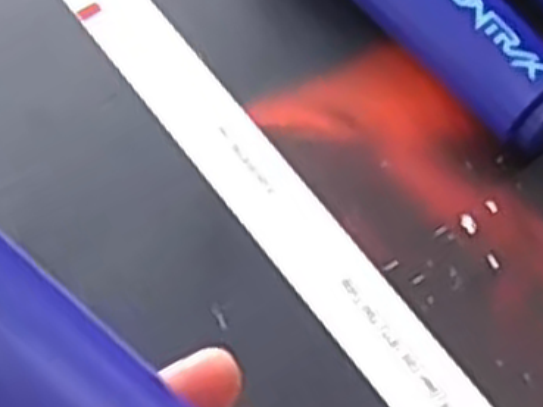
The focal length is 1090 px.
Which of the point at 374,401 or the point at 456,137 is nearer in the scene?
the point at 374,401

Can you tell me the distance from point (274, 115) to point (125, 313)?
3.21 inches

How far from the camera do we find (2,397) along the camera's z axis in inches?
7.76

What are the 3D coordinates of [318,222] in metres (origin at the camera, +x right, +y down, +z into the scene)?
(0.015, 0.006, 0.348)

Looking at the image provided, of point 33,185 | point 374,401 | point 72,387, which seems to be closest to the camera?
point 72,387

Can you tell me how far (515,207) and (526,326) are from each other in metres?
0.040

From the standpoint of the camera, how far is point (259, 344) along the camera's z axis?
1.096 ft

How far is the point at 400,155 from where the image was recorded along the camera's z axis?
358 millimetres

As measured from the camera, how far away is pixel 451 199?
1.149ft

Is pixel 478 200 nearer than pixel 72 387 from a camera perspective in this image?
No

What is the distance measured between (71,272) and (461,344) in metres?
0.121

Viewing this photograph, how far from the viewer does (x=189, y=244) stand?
348 mm

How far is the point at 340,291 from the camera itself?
0.338 meters

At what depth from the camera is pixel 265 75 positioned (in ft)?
1.222

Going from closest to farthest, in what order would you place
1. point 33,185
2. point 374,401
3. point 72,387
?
point 72,387
point 374,401
point 33,185

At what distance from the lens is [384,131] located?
362 mm

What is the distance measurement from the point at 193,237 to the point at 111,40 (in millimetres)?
79

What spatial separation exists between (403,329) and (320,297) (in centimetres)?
2.8

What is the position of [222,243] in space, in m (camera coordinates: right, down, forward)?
(-0.015, 0.012, 0.347)

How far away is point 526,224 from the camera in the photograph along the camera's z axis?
13.64 inches

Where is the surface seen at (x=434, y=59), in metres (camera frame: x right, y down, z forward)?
(0.053, -0.047, 0.351)

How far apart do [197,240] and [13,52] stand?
3.70 inches

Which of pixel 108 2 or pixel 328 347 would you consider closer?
pixel 328 347
